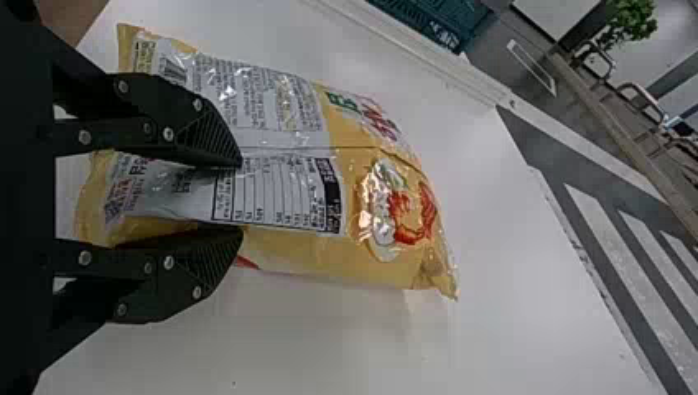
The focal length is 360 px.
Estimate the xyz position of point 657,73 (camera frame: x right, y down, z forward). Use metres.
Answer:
(8.548, -3.468, 10.008)

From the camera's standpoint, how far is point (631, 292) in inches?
98.54

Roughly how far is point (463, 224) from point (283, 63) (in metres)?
0.259

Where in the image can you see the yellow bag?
(371, 206)

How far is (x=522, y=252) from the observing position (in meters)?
0.412

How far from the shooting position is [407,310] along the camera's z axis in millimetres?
267

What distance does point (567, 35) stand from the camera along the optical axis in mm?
9633

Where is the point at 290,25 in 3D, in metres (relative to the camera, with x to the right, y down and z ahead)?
(-0.080, -0.213, 0.445)

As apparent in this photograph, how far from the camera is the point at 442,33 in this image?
61.2cm

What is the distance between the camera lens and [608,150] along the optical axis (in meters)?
5.155

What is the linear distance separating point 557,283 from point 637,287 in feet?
9.669

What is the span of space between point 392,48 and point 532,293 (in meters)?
0.417

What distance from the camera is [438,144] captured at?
467 millimetres

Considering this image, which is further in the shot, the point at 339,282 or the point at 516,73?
the point at 516,73

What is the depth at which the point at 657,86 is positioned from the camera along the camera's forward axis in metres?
10.324

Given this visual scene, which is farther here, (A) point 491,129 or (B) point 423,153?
(A) point 491,129

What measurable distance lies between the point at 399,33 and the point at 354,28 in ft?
0.239

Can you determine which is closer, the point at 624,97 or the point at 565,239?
the point at 565,239
